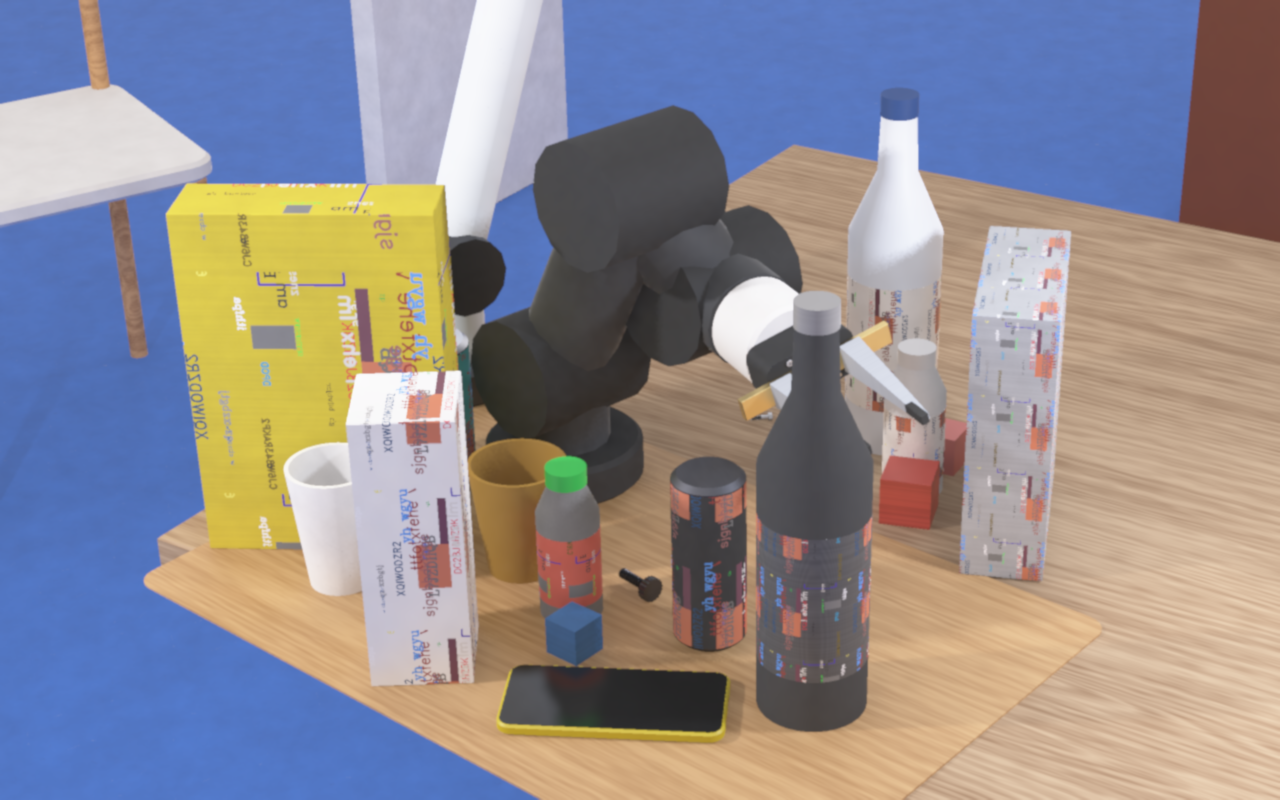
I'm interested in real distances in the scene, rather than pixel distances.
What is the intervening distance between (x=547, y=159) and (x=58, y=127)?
1.82 metres

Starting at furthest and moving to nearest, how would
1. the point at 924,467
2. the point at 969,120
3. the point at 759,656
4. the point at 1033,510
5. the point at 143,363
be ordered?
the point at 969,120, the point at 143,363, the point at 924,467, the point at 1033,510, the point at 759,656

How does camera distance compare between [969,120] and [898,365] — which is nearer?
[898,365]

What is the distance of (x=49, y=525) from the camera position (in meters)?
3.09

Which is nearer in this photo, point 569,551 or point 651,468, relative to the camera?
point 569,551

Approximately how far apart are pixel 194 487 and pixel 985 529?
180.4 cm

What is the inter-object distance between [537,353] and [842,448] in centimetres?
36.8

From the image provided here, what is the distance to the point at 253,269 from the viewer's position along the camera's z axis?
1.58 metres

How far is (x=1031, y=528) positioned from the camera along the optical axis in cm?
160.4

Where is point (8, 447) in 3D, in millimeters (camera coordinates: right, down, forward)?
(-955, 72, 3298)

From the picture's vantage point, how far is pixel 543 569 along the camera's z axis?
157.4 cm

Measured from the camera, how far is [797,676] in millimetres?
1445

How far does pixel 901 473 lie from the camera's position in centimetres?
169.6

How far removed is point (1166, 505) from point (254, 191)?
74.8cm

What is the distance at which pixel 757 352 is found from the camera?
1.55 metres

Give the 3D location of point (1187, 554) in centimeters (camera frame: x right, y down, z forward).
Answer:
(41.6, 11.7, 165.6)

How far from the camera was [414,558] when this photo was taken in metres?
1.48
